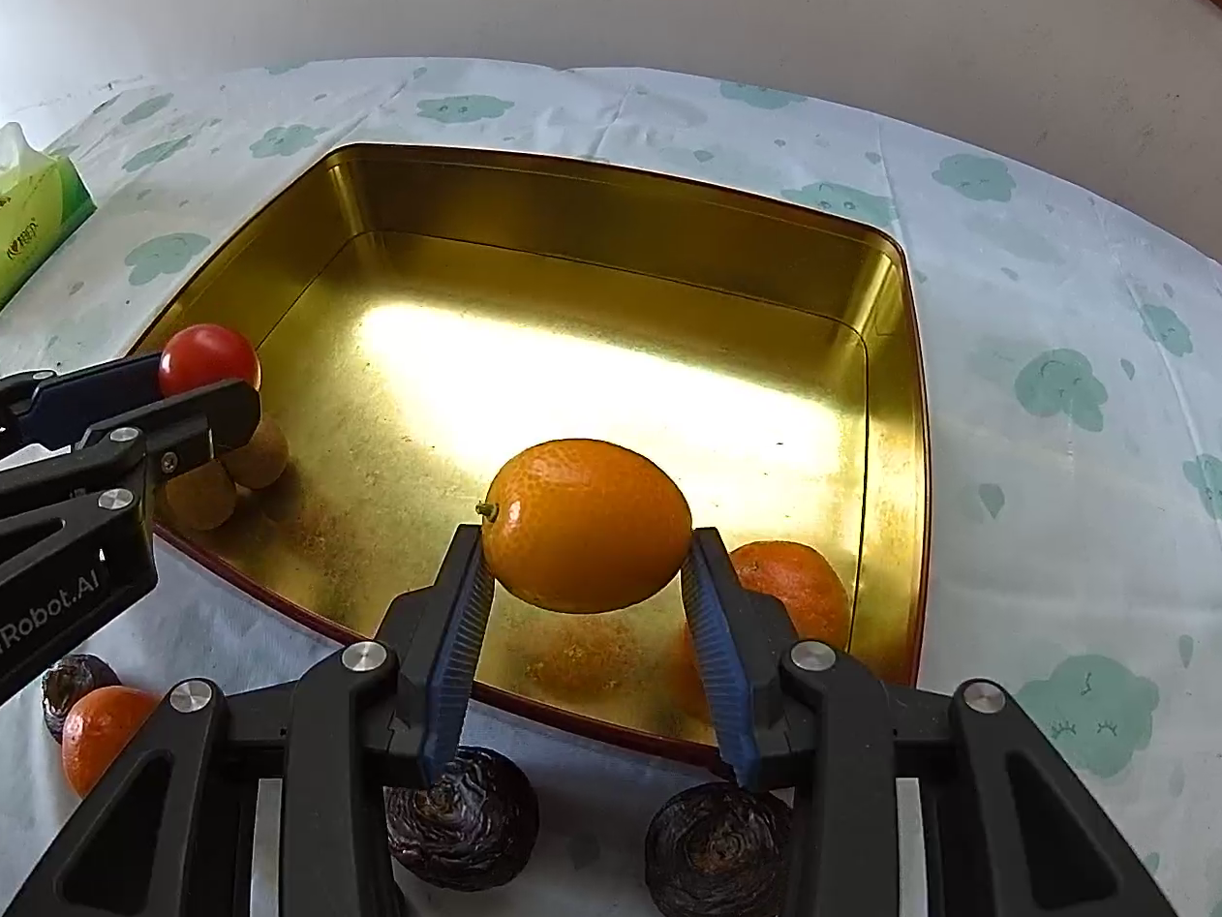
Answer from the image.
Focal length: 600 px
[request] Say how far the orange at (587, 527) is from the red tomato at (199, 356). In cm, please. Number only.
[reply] 12.0
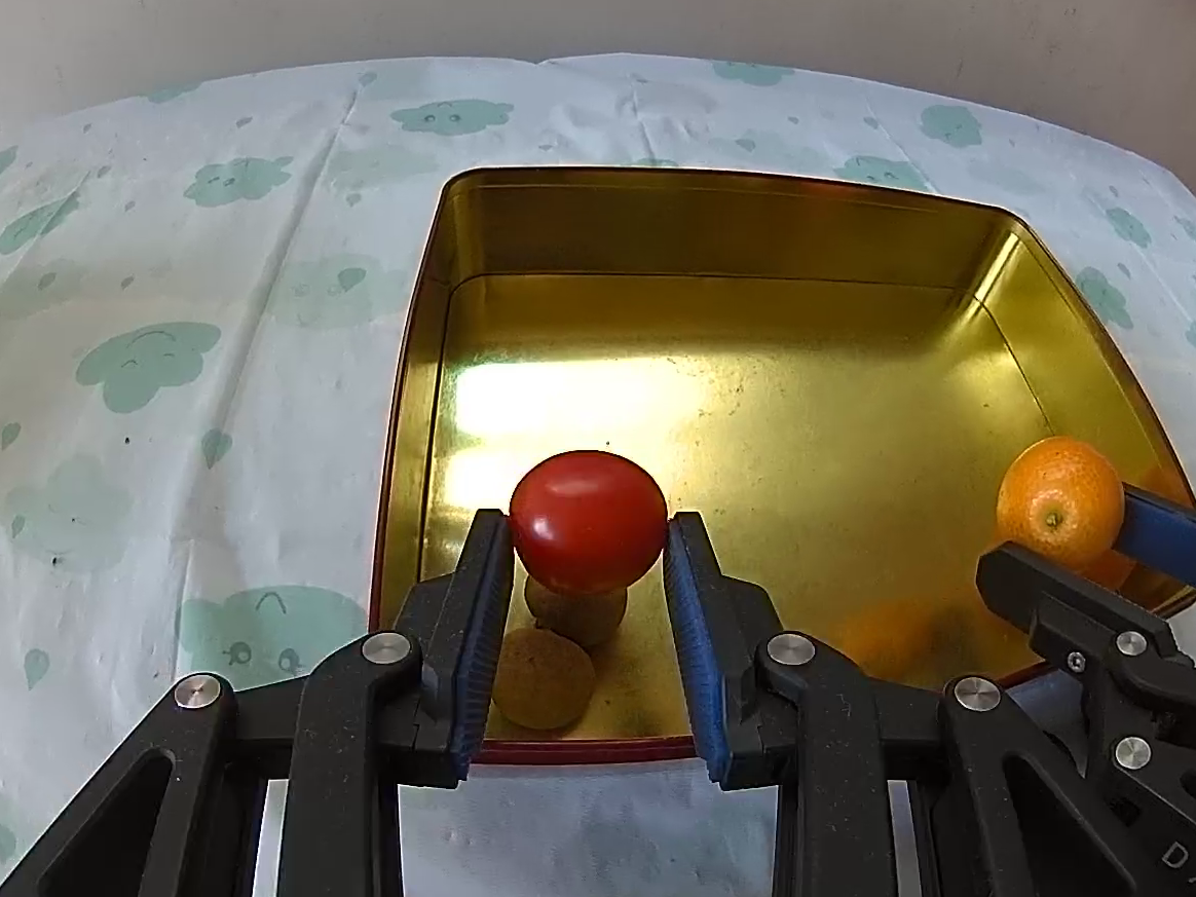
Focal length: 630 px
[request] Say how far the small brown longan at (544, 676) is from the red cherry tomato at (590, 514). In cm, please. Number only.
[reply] 5.4
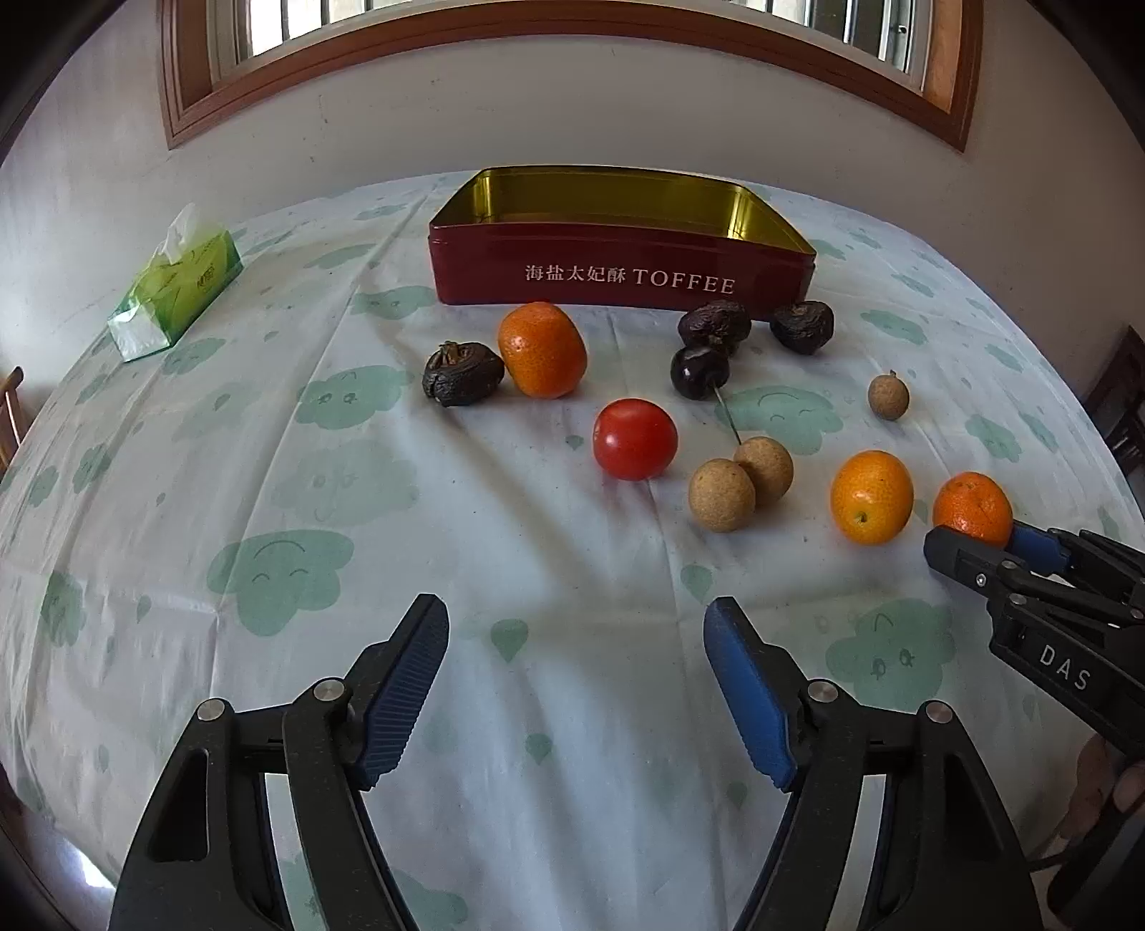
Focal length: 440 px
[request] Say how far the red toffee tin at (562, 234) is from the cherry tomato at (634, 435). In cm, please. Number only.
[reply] 13.6
